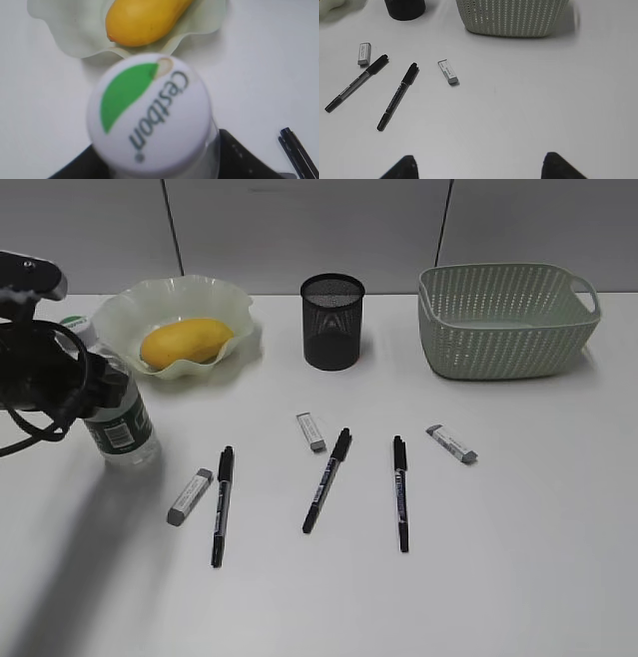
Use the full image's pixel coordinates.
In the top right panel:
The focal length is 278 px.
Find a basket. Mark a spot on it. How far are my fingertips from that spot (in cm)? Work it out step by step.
Where the fingertips would meet: at (481, 177), depth ≈ 12.1 cm
Basket: at (511, 13), depth ≈ 47.5 cm
Forward = object depth - fingertip depth = 47.5 - 12.1 = 35.4 cm
Right of the fingertips ≈ 4.8 cm
Down from the fingertips ≈ -20.4 cm
Distance = √(forward² + right² + down²) = √(35.4² + 4.8² + (-20.4)²) = 41.1 cm
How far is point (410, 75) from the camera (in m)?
0.46
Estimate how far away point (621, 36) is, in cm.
52.0
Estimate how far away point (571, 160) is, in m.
0.37
